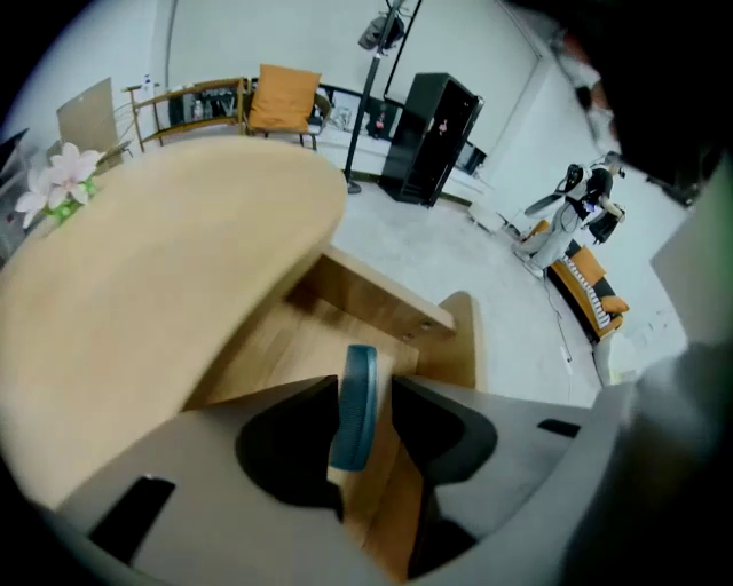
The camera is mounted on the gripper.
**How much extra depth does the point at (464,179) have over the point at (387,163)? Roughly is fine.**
The gap is 0.5 m.

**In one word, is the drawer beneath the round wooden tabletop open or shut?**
Open

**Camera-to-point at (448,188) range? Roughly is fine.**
Roughly 1.8 m from the viewpoint.

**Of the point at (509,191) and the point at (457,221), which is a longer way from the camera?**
Looks like the point at (509,191).

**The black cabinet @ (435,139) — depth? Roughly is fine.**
Somewhere near 1.1 m.

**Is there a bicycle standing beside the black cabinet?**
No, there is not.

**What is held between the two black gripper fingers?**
A blue object

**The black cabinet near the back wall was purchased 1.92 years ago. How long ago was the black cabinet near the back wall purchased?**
The black cabinet was purchased 1.92 years ago.

